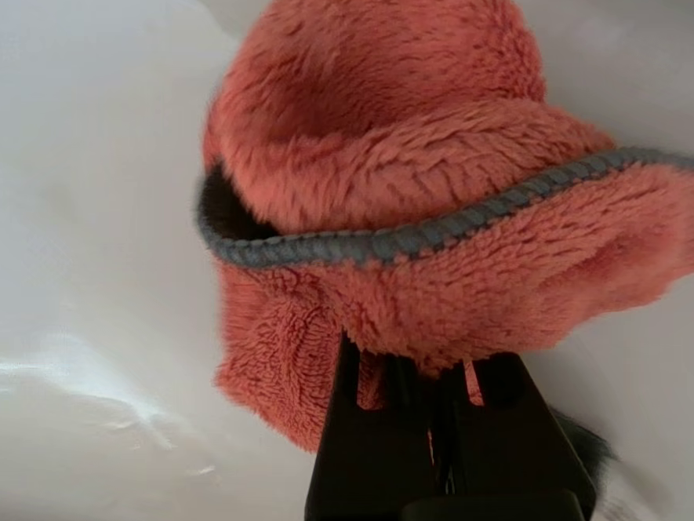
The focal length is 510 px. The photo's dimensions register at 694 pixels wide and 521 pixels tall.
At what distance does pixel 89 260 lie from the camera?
16.8 cm

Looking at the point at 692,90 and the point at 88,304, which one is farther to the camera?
the point at 88,304

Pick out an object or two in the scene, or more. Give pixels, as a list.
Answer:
- towel (420,183)

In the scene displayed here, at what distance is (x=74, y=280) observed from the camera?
0.170 meters

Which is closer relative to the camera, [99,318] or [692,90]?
[692,90]

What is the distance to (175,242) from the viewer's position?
167 millimetres

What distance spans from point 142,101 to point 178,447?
0.400 ft

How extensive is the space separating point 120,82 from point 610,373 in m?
0.181

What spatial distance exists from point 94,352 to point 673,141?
19.2 centimetres

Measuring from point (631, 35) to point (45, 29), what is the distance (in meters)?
0.159

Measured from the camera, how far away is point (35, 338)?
174 millimetres

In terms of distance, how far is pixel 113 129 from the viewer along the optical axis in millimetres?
159

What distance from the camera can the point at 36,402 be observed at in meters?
0.182

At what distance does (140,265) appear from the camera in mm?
169

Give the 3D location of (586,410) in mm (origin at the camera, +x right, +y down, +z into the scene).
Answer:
(83, 52, 169)

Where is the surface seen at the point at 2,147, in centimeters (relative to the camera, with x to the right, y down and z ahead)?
(-10.4, -3.4, 15.9)

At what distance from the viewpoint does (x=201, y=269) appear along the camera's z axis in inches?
6.69
